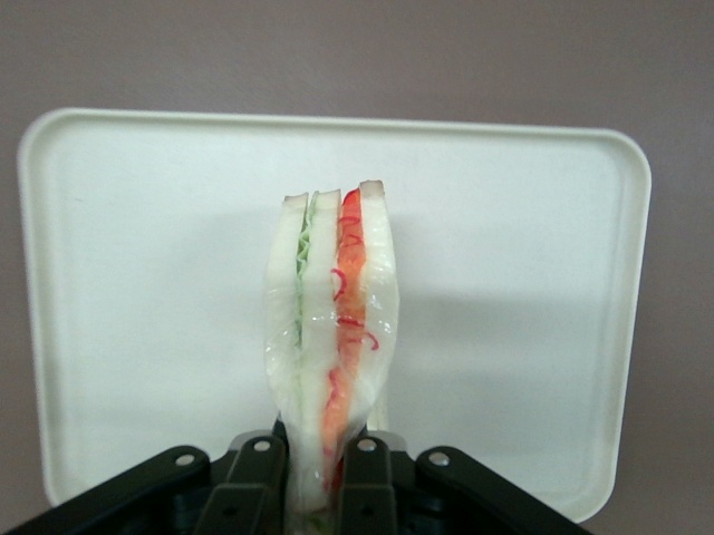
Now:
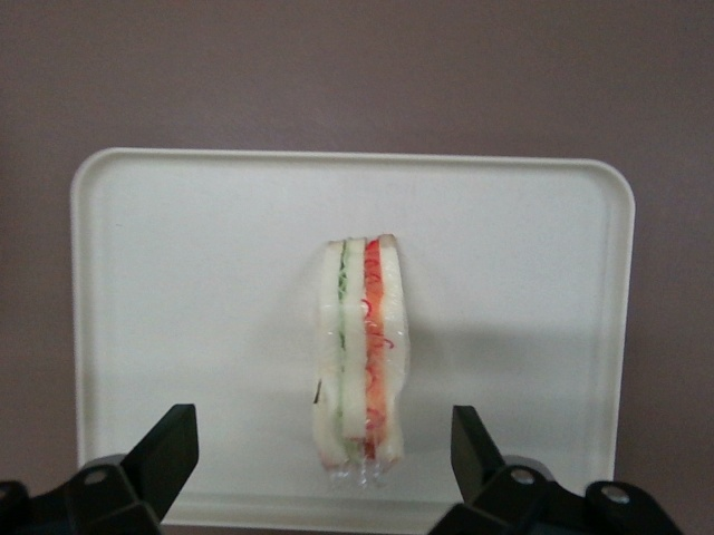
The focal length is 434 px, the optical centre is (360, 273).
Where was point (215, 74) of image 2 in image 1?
[188, 22]
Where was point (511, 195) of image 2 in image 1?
[521, 168]
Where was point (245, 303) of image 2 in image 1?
[229, 287]
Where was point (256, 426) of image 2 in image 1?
[243, 420]
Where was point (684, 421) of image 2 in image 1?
[688, 404]
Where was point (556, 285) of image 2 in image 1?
[565, 266]
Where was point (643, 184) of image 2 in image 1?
[659, 157]
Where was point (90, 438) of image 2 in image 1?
[56, 439]
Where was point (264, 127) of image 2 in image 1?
[247, 87]
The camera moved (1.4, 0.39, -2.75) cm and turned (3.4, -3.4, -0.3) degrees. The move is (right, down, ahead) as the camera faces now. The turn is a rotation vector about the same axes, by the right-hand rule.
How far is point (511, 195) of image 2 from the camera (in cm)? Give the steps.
In image 1: (521, 168)
Lens distortion: small
Corrected for the turn = (521, 168) rotated by (-3.4, 3.4, 0.3) degrees = (549, 194)
Disparity in x = 549 - 511 = 38 px
Pixels from centre = 549 - 360 = 189 px
Depth = (focal length · move right - pixels from centre · move ahead) / disparity = (434 · 1.4 - 189 · (-2.75)) / 38 = (607.6 - (-519.75)) / 38 = 1127.35 / 38 = 29.7 cm
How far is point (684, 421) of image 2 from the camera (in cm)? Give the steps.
In image 1: (688, 404)
Lens distortion: small
Corrected for the turn = (688, 404) rotated by (-3.4, 3.4, 0.3) degrees = (737, 442)
Disparity in x = 737 - 684 = 53 px
Pixels from centre = 737 - 360 = 377 px
Depth = (focal length · move right - pixels from centre · move ahead) / disparity = (434 · 1.4 - 377 · (-2.75)) / 53 = (607.6 - (-1036.75)) / 53 = 1644.35 / 53 = 31.0 cm
